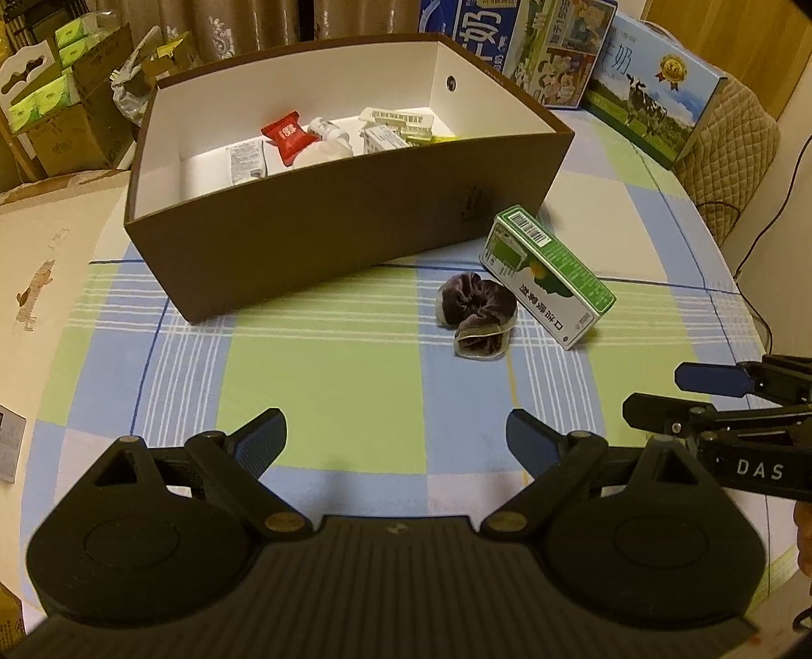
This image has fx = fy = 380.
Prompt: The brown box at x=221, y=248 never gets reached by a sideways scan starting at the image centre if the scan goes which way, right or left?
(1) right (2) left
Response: 1

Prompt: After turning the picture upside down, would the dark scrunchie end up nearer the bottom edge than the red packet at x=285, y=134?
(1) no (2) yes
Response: 1

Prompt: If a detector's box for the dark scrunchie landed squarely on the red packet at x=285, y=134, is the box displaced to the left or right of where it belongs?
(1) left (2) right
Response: 1

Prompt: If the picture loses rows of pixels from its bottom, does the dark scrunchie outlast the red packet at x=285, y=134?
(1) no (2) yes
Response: 1

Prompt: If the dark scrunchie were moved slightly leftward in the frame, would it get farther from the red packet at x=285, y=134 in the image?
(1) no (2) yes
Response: 1

